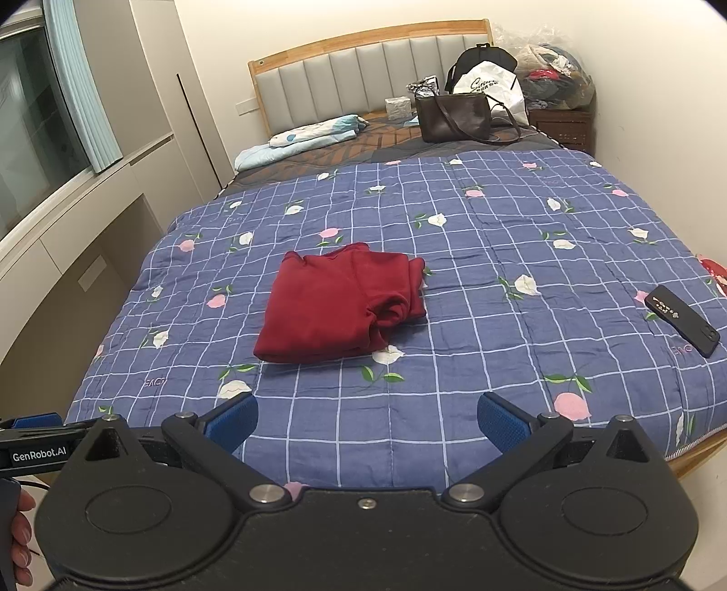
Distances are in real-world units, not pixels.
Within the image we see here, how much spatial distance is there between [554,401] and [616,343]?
0.152m

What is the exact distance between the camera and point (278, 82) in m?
1.698

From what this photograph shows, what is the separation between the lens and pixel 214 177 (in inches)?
83.27

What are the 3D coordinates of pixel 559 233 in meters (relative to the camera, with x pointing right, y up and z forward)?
(0.413, 0.173, 0.642)

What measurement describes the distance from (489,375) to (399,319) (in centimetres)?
15.7

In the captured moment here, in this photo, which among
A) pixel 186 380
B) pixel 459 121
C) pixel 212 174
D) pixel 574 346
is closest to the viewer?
pixel 574 346

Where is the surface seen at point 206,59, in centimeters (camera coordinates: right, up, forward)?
(-116.4, 180.7, 171.1)

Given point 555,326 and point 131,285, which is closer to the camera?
point 555,326

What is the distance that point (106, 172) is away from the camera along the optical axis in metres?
1.365

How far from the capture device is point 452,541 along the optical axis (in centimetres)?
4.4

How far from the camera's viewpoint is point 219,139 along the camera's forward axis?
7.089ft

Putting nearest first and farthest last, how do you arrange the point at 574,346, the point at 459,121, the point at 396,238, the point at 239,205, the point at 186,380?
the point at 574,346 < the point at 186,380 < the point at 396,238 < the point at 239,205 < the point at 459,121

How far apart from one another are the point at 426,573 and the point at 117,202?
1.775 meters

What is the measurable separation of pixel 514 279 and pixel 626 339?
0.759ft

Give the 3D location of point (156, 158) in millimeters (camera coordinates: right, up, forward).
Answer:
(-1190, 867, 1491)

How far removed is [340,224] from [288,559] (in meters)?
0.841

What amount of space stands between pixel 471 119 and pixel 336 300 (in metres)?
1.099

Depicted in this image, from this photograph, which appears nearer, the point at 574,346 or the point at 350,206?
the point at 574,346

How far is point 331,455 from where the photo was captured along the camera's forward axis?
0.416 metres

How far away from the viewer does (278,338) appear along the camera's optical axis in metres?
0.508

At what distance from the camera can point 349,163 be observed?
1.264 m

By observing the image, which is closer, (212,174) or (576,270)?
(576,270)

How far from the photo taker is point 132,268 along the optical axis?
1.713 m
